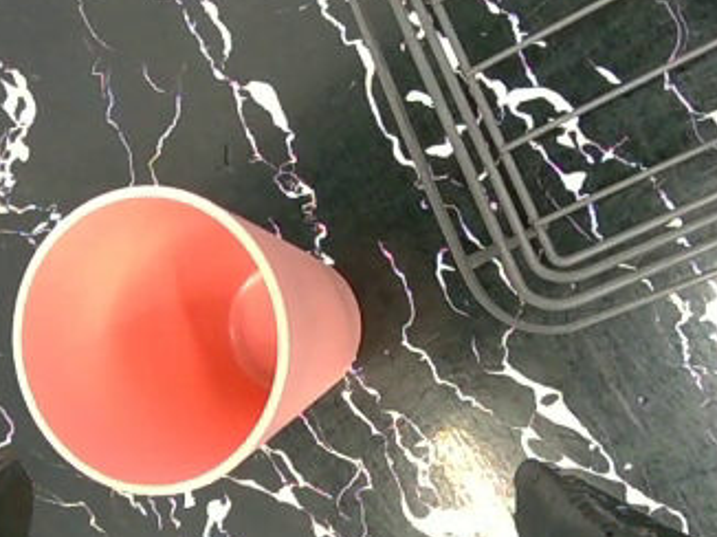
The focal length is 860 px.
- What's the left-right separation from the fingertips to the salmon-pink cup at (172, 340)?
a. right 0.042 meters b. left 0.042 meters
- b
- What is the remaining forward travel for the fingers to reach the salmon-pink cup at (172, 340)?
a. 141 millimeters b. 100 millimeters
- a
